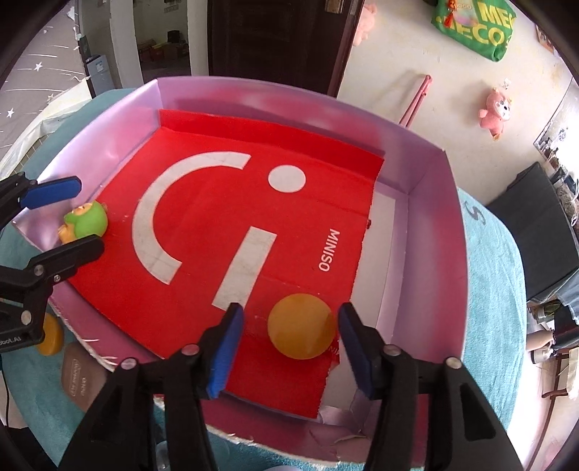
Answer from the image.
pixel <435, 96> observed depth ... 66.5 centimeters
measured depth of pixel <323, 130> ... 17.5 centimeters
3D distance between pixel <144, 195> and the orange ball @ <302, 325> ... 17.3 centimeters
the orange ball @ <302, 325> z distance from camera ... 11.7 centimeters
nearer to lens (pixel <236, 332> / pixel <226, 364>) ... pixel <226, 364>
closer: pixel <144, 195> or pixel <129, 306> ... pixel <129, 306>
